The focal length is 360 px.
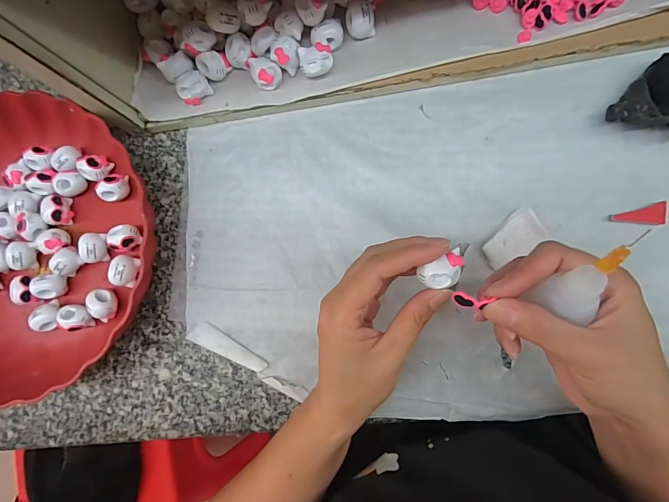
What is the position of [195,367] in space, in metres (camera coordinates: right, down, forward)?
(-0.116, 0.098, 0.302)

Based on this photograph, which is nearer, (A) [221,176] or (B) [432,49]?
(B) [432,49]

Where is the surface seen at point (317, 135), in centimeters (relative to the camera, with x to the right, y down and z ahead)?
(-1.4, -9.6, 30.1)

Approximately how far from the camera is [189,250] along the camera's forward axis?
30.6cm

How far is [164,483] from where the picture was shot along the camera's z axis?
1.898 feet

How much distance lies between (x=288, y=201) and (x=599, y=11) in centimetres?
26.3

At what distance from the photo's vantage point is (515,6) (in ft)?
0.873

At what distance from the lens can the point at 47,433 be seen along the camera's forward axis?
31.8 centimetres

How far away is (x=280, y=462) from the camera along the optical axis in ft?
0.815

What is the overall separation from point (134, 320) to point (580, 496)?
340mm

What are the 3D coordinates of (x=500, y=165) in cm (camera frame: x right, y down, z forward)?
(12.7, -6.5, 27.6)

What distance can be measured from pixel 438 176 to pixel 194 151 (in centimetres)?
20.6

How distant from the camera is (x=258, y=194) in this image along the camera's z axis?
0.303 metres

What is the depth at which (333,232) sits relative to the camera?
0.946ft

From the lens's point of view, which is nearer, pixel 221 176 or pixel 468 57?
pixel 468 57

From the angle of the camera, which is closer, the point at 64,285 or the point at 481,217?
the point at 481,217

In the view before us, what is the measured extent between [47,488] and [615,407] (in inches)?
26.08

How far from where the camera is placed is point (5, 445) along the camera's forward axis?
1.063 feet

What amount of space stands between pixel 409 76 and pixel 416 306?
181mm

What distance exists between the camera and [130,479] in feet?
1.836

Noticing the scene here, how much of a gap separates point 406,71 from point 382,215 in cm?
11.1
